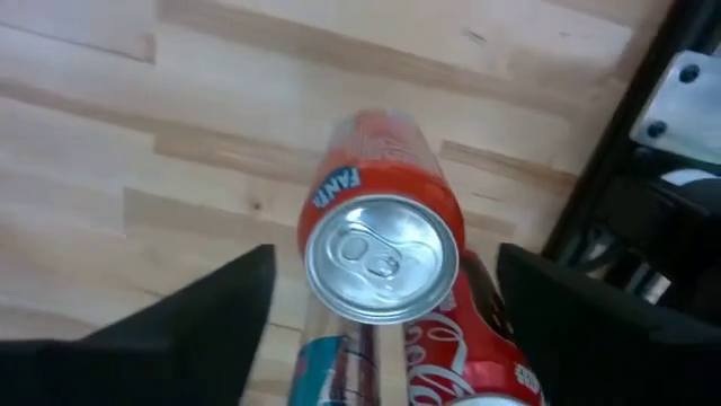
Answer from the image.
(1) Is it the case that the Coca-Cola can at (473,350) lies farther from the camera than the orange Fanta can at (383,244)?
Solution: Yes
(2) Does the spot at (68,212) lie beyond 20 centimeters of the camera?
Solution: Yes
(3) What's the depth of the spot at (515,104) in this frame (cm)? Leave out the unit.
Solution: 21.9
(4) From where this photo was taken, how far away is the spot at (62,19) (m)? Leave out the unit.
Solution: 0.212
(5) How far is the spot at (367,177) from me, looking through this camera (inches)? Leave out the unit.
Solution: 4.9
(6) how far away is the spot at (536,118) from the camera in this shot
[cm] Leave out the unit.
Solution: 22.2
